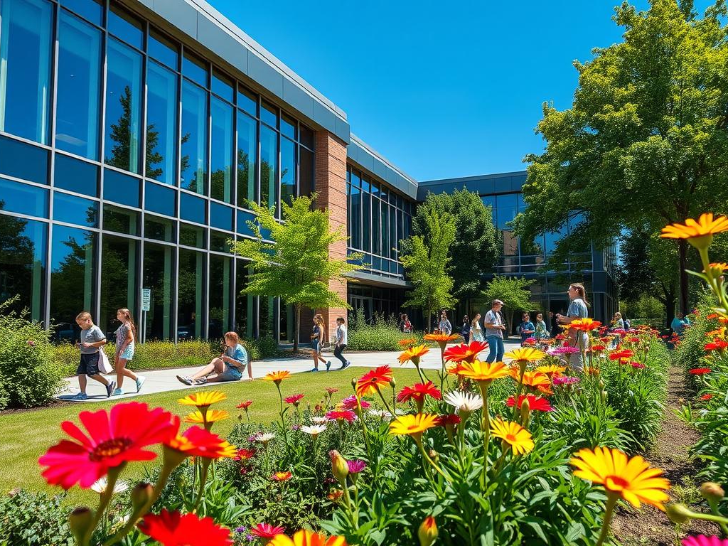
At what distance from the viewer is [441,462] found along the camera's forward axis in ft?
6.62

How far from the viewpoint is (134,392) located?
28.2 feet

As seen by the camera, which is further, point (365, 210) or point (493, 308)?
point (365, 210)

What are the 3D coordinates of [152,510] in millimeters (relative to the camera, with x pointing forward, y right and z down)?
(2491, -1102, 1242)

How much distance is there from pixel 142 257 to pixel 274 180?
22.6 feet

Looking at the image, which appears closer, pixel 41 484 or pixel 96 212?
pixel 41 484

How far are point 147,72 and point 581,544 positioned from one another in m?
15.4

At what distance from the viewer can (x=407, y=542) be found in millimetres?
1791

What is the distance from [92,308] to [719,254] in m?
23.5

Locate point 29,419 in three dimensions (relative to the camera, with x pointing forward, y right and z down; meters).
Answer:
(6.40, -4.45, 1.95)

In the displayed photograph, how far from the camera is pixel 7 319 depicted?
760 cm

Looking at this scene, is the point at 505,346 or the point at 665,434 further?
the point at 505,346

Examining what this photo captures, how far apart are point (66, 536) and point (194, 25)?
50.6ft

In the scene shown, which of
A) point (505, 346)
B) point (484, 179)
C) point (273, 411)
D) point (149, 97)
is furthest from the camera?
point (484, 179)

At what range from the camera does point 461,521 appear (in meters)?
1.58

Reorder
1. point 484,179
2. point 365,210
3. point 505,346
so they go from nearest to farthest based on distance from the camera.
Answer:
point 505,346
point 365,210
point 484,179

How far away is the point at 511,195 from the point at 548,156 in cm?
1164

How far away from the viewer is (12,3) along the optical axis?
1058 centimetres

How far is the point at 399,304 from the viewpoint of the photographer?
30428 mm

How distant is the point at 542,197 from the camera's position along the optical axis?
785 inches

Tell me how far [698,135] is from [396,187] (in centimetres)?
1757

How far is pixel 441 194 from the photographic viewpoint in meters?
31.6

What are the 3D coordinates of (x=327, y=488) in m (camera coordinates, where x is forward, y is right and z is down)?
(3.14, -0.24, 1.44)
